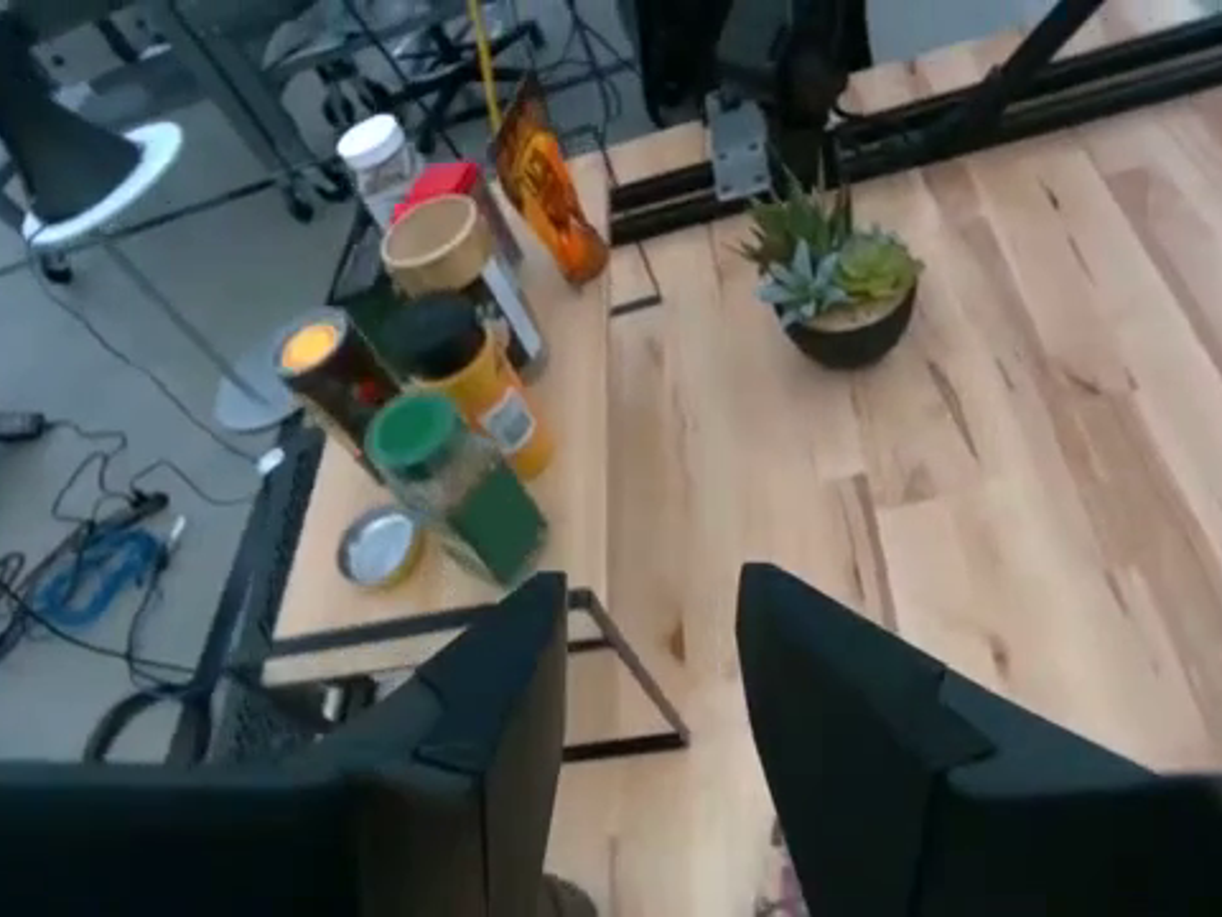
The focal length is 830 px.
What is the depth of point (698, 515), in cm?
59.3
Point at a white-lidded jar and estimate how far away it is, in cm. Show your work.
Position in the image: (383, 161)
Edge pixels: (358, 185), (412, 148)
Span in pixels = sqrt((412 - 358)^2 + (185 - 148)^2) = 65 px
Real span ≈ 4.6 cm
Depth = focal length * real span / span in pixels = 830 * 4.6 / 65 = 58.7 cm
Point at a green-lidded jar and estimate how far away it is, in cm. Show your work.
Position in the image: (451, 480)
Edge pixels: (424, 521), (497, 451)
Span in pixels = sqrt((497 - 424)^2 + (521 - 451)^2) = 101 px
Real span ≈ 4.6 cm
Depth = focal length * real span / span in pixels = 830 * 4.6 / 101 = 37.8 cm
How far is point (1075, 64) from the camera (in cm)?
71.6
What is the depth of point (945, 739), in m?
0.062
